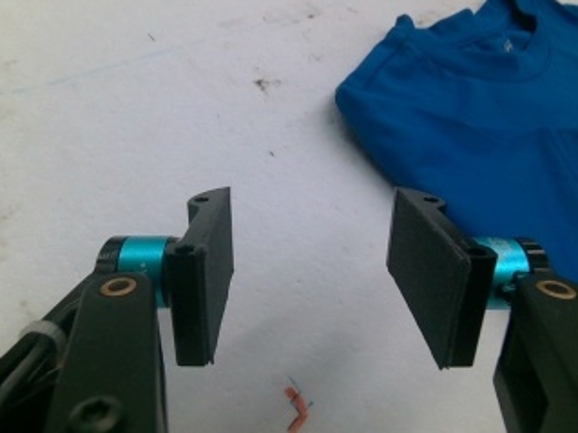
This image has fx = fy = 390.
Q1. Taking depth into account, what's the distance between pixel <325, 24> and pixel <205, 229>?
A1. 191 mm

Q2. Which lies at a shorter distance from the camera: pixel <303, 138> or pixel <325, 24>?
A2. pixel <303, 138>

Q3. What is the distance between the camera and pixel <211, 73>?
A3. 181 mm

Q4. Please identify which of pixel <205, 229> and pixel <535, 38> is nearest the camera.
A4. pixel <205, 229>

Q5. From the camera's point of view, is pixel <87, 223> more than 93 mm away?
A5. yes

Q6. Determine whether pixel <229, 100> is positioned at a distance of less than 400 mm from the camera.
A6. yes

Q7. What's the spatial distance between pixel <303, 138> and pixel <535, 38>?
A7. 202 mm

